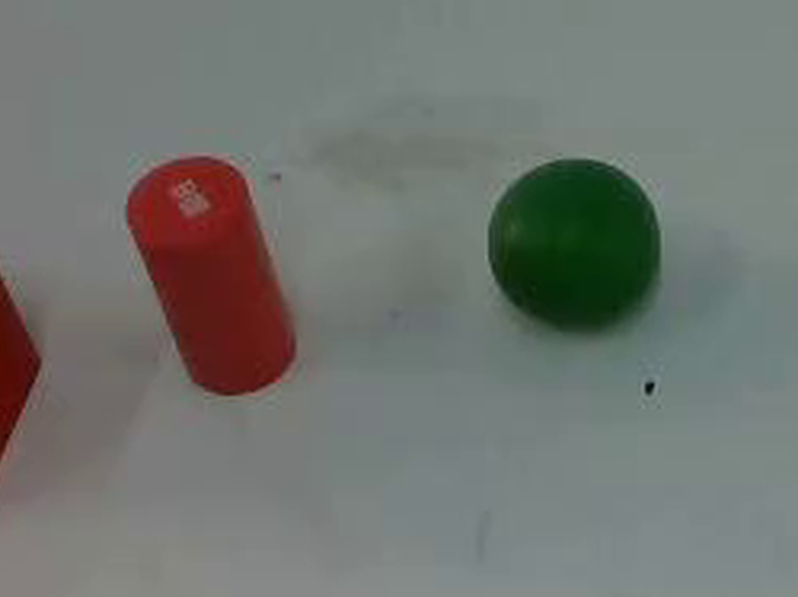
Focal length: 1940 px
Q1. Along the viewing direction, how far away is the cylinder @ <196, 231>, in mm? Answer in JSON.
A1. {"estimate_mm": 450}

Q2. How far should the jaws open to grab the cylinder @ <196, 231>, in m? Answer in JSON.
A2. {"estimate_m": 0.027}

